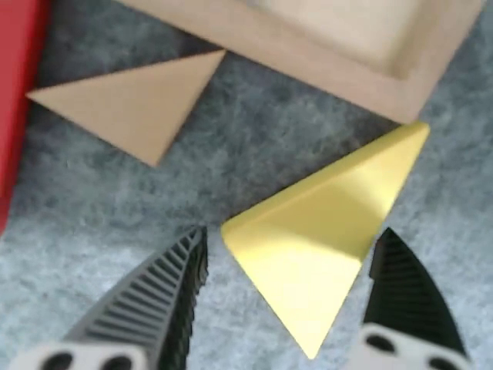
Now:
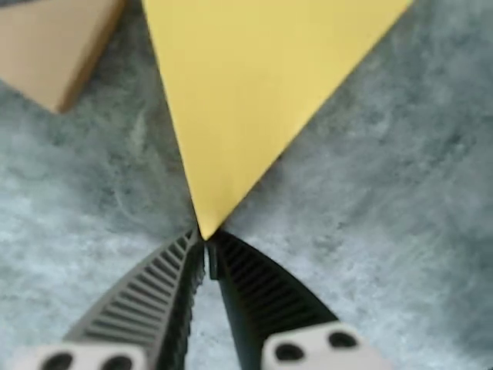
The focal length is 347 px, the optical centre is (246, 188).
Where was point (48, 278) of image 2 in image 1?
hidden
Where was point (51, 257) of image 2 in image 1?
hidden
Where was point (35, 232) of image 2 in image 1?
hidden
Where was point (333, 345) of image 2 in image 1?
on the gripper
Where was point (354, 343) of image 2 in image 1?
on the gripper
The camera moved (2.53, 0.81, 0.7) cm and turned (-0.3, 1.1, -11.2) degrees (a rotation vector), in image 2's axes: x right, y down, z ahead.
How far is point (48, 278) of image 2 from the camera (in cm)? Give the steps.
Same point in image 1: hidden, so can't triangulate
Depth ≈ 13.0 cm
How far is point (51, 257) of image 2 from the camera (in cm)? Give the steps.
Same point in image 1: hidden, so can't triangulate
Depth ≈ 12.6 cm
